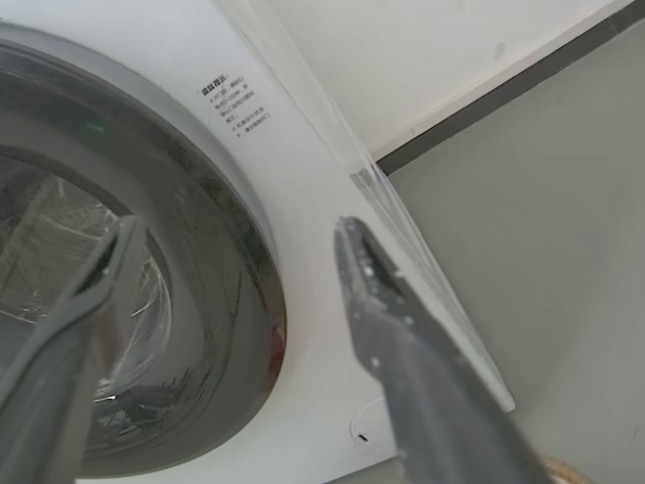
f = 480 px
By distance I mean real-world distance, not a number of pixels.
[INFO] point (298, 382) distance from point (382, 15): 66.1 cm
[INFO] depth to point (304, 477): 63.3 cm
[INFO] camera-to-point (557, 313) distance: 65.3 cm
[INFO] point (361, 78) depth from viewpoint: 92.9 cm
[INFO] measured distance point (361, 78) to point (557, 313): 52.7 cm
